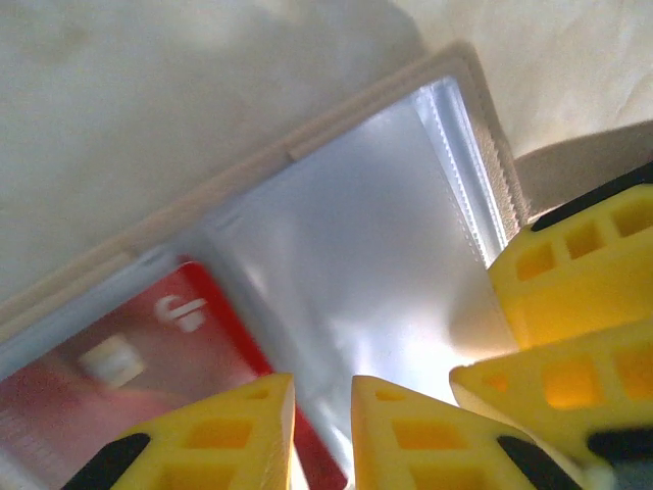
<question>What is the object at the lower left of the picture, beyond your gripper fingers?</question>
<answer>A red card</answer>
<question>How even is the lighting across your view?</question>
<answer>It is uneven, with bright glare on the clear plastic and shadows on the pale surface.</answer>
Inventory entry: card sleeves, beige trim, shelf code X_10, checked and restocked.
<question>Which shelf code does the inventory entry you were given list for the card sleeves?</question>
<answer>X_10</answer>
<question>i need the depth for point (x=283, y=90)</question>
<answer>Roughly 9.7 cm.</answer>
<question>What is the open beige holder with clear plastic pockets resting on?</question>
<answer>It is resting on a pale, cream-coloured surface.</answer>
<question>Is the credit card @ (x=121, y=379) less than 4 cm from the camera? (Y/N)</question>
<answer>N</answer>
